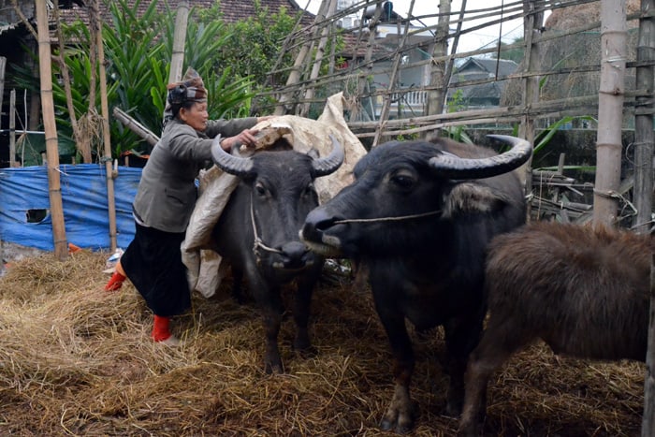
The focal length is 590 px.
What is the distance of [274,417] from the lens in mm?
3234

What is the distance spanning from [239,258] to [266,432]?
143cm

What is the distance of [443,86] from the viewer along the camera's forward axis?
6301mm

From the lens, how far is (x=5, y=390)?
347 cm

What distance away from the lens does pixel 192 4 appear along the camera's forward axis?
15.6m

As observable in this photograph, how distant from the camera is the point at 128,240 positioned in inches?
280

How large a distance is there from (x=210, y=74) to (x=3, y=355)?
8.51 meters

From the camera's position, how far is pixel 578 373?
12.2 feet

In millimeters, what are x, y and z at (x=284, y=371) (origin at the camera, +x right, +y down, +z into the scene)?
(-275, 992, 3836)

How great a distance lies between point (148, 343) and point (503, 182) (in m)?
2.69

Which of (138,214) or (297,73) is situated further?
(297,73)

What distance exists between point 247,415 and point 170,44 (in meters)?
7.25

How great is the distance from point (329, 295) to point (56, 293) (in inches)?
102

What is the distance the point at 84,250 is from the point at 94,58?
221 centimetres

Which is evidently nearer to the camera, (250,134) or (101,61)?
(250,134)

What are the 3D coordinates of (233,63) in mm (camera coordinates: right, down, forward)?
(-1970, -3255, 12438)

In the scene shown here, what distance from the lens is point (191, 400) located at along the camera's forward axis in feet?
11.2

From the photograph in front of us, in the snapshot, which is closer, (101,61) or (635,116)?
(635,116)

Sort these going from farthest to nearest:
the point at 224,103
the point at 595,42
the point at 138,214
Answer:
the point at 224,103 > the point at 595,42 > the point at 138,214

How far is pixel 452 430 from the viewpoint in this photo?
307cm

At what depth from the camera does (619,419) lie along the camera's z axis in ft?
10.3

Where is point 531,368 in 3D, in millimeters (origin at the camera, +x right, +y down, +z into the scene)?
(1301, 953, 3777)

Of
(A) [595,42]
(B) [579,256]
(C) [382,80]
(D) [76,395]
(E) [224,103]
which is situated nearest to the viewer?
(B) [579,256]
